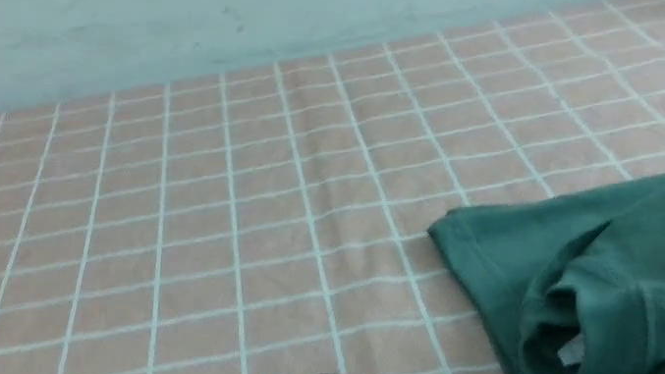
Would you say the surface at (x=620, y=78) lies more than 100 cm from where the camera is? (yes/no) No.
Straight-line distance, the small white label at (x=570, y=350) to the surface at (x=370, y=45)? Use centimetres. Approximately 44.6 cm.
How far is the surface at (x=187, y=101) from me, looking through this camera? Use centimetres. Approximately 72.0 cm.
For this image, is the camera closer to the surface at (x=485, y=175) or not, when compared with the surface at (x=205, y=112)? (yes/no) Yes.
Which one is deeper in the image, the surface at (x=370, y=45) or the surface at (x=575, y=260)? The surface at (x=370, y=45).
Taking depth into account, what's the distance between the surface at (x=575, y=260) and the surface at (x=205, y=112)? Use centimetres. Approximately 36.8 cm.
